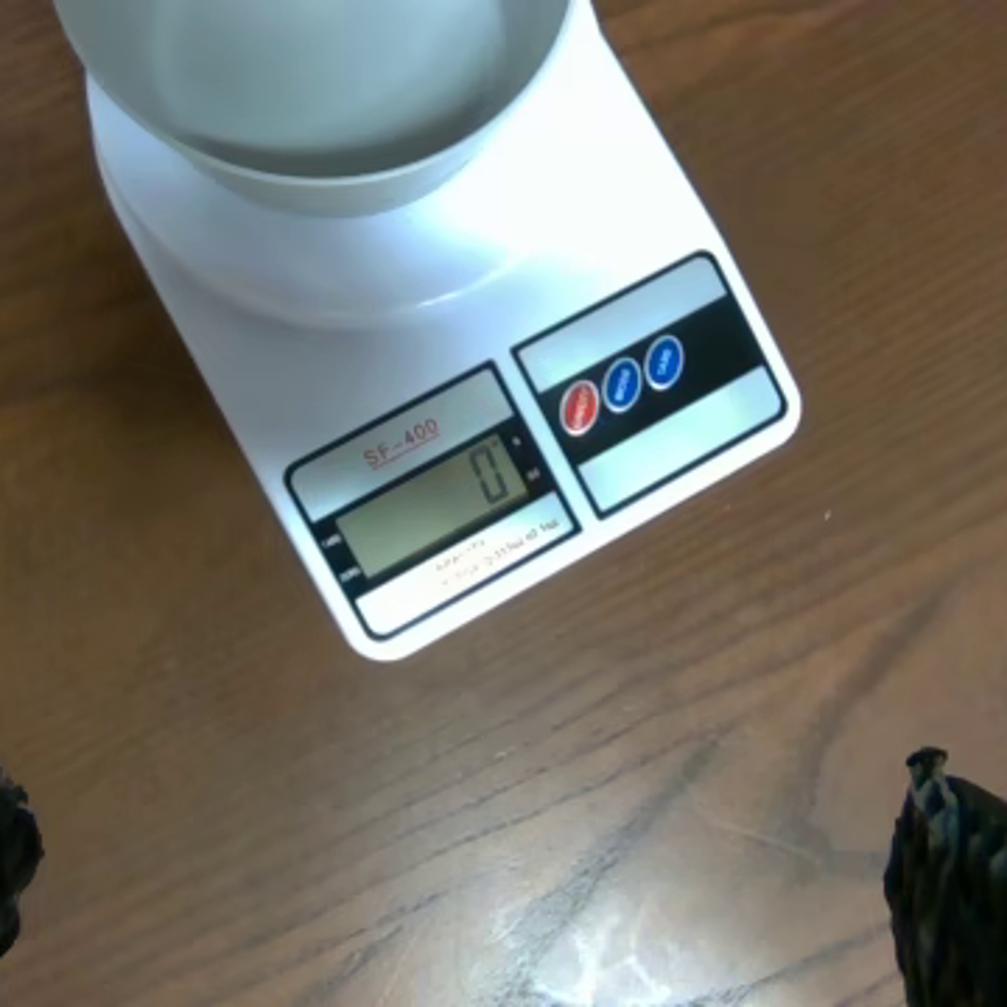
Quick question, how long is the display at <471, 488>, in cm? 5.1 centimetres
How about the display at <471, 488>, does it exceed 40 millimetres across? No
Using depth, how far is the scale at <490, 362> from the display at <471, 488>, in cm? 3.6 centimetres
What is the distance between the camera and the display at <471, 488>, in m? 0.257 metres
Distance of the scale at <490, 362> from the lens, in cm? 25.9 centimetres
